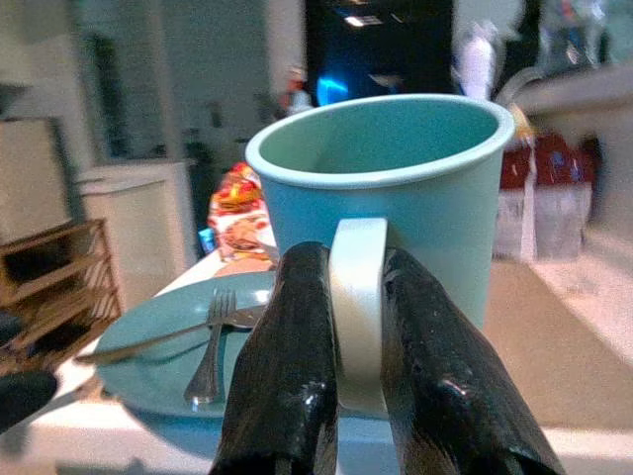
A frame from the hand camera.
- real distance the mug located at x=396, y=189 to pixel x=249, y=162: 5 cm
- estimated depth of pixel x=473, y=128: 14 cm
- the mug located at x=396, y=189 depth from viewpoint: 10 cm
